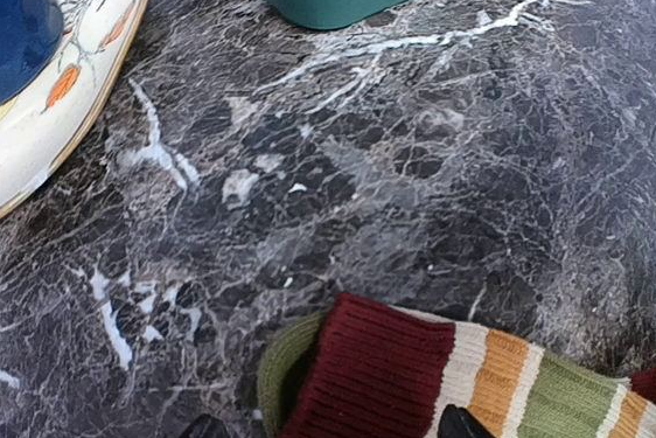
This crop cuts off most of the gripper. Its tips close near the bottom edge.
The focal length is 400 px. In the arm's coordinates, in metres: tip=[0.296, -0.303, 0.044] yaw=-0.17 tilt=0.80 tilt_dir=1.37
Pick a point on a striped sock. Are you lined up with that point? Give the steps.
Striped sock: at (358, 437)
Spot straight below the gripper: (330, 421)
Gap right in the picture ≈ 0.008 m
Gap up in the picture ≈ -0.005 m
Picture right, in the arm's axes = (cos(yaw), sin(yaw)) = (cos(-0.17), sin(-0.17)) = (0.986, -0.169)
Picture up, in the arm's axes = (-sin(yaw), cos(yaw)) = (0.169, 0.986)
Move = gap right * picture right + gap up * picture up = 0.008 * (0.986, -0.169) + (-0.005) * (0.169, 0.986) = (0.007, -0.006) m
New position = tip + move = (0.296, -0.303) + (0.007, -0.006) = (0.303, -0.309) m
Length of the move = sqrt(0.007^2 + (-0.006)^2) = 0.009 m
Lined up (within 0.02 m)? 0.009 < 0.02, so yes
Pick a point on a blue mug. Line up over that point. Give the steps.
Blue mug: at (11, 14)
Spot straight below the gripper: (330, 421)
Gap right in the picture ≈ -0.136 m
Gap up in the picture ≈ 0.144 m
Picture right, in the arm's axes = (cos(yaw), sin(yaw)) = (cos(-0.17), sin(-0.17)) = (0.986, -0.169)
Picture up, in the arm's axes = (-sin(yaw), cos(yaw)) = (0.169, 0.986)
Move = gap right * picture right + gap up * picture up = -0.136 * (0.986, -0.169) + 0.144 * (0.169, 0.986) = (-0.110, 0.165) m
New position = tip + move = (0.296, -0.303) + (-0.110, 0.165) = (0.186, -0.138) m
Length of the move = sqrt((-0.110)^2 + 0.165^2) = 0.198 m
Lined up to begin with (within 0.02 m)? 0.198 >= 0.02, so no
